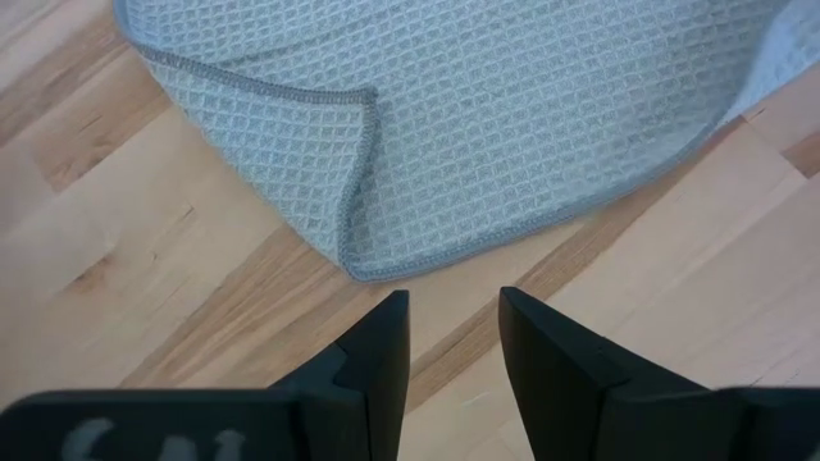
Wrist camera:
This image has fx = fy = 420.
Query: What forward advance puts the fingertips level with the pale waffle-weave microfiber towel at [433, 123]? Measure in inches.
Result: 4.3 inches.
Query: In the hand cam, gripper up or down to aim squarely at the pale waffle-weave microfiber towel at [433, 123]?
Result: Up.
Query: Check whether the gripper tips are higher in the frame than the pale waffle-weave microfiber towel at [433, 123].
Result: No.
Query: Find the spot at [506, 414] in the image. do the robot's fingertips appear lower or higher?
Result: Higher.
